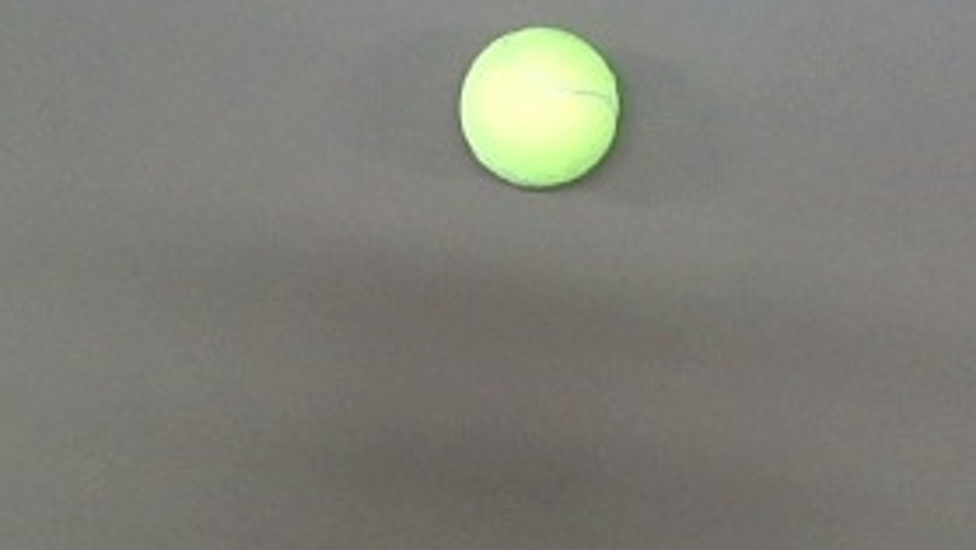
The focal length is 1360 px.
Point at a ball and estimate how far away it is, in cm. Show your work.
Position in the image: (540, 99)
Edge pixels: (484, 52), (598, 166)
Size in the image = √((598 - 484)² + (166 - 52)²) = 161 px
Real size ≈ 6.6 cm
Depth = focal length · real size / size in the image = 1360 · 6.6 / 161 = 55.8 cm
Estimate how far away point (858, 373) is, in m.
0.62
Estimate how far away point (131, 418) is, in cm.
62.6
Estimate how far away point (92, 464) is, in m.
0.63
